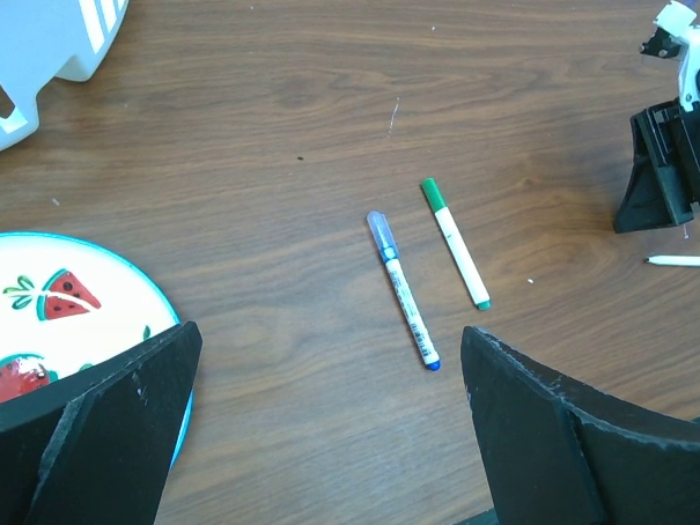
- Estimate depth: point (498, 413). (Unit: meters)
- 0.111 m from the camera.
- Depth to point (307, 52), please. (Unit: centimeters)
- About 40.5 cm from the camera.
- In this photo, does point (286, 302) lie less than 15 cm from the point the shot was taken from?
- No.
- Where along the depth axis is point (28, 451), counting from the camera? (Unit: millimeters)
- Depth: 70 mm.
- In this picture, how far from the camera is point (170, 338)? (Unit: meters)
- Around 0.128 m.
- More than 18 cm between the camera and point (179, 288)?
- Yes.
